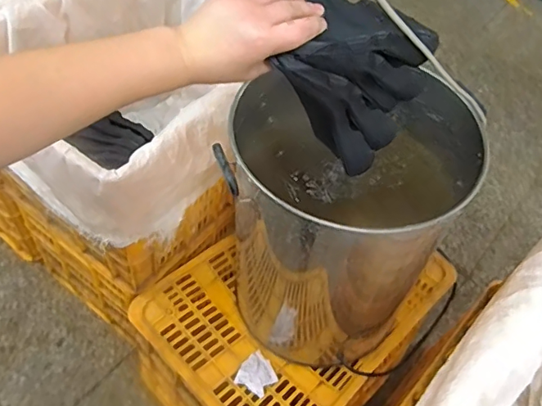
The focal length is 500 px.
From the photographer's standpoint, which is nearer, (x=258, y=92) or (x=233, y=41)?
(x=233, y=41)

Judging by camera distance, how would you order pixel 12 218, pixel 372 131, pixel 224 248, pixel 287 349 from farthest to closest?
1. pixel 12 218
2. pixel 224 248
3. pixel 287 349
4. pixel 372 131

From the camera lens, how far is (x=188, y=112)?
34.11 inches

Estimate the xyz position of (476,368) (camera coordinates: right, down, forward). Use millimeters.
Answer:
(262, 212, 641)

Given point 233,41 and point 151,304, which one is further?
point 151,304

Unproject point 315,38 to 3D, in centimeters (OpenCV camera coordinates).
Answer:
(3.9, -14.5, 44.3)

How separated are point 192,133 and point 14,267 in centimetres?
101.9

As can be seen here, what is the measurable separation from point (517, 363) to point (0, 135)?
0.668 metres

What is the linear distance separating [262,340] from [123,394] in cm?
49.7

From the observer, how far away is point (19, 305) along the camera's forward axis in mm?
1463

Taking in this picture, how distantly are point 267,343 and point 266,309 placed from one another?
0.079 m

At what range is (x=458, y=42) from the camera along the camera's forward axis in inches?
99.32

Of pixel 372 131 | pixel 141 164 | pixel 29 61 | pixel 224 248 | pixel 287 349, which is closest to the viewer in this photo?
pixel 29 61

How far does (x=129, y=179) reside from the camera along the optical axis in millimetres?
781

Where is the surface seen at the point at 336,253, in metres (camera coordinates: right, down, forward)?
(0.097, 0.074, 0.741)

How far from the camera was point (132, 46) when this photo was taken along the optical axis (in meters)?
0.407

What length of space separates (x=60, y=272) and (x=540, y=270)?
4.004ft

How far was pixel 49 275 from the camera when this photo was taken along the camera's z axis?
1.511 metres

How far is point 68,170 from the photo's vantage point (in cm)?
79.3

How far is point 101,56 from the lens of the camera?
39.1 cm

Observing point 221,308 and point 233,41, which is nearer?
point 233,41

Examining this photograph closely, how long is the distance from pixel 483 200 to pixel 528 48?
3.522ft

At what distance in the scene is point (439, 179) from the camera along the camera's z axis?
0.771 m
